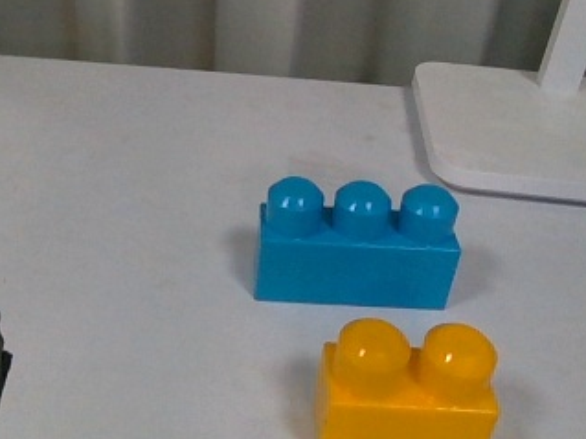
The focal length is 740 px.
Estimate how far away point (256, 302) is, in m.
0.380
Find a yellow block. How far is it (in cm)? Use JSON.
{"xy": [399, 408], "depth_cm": 27.6}
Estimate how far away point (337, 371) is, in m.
0.280
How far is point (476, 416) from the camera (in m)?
0.276
